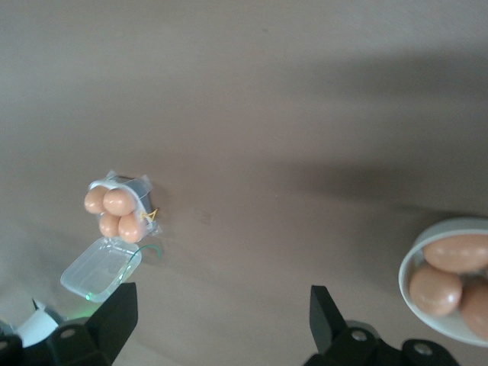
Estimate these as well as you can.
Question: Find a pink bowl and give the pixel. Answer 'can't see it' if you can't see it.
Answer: can't see it

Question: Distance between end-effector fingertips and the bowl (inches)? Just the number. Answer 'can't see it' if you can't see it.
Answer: 8.1

